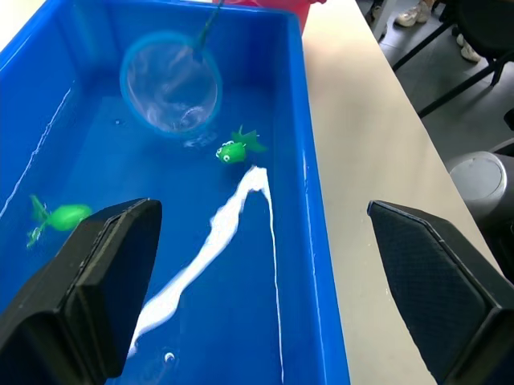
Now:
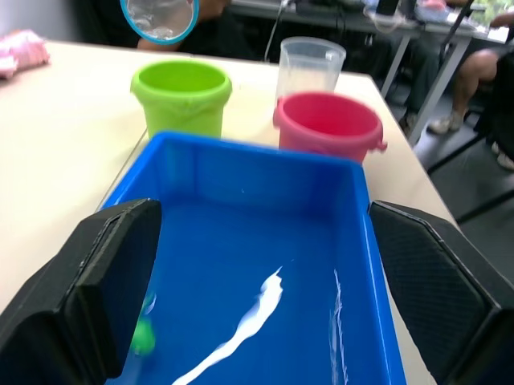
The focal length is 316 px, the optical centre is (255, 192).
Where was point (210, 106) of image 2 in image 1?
out of view
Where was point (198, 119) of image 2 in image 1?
out of view
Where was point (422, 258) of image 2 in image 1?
on the gripper
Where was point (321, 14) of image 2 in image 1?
out of view
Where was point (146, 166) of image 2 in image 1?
[46, 26]
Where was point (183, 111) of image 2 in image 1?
out of view
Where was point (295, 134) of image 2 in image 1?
out of view
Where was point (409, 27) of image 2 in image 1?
out of view
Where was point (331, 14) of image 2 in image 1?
out of view
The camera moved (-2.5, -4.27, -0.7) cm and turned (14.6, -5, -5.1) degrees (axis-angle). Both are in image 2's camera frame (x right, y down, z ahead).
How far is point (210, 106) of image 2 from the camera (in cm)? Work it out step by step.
Match in image 1: out of view, so can't triangulate
Estimated depth ~ 33.1 cm
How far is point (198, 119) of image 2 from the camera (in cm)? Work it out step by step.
Match in image 1: out of view, so can't triangulate
Estimated depth ~ 33.2 cm
